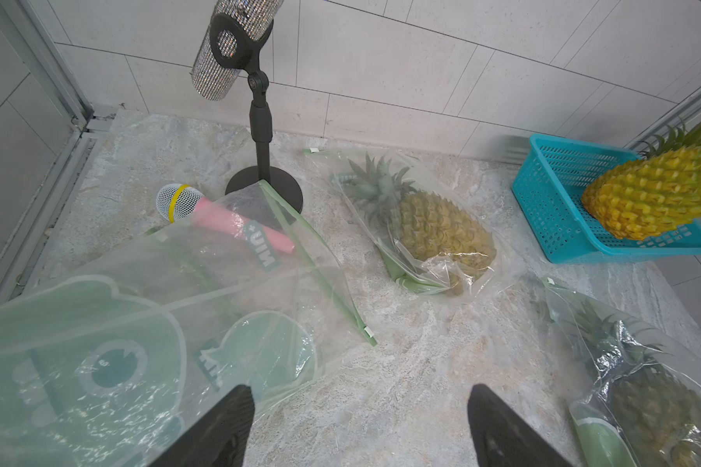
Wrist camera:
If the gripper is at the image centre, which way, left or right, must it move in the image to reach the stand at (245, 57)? left
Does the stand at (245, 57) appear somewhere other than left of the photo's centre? no
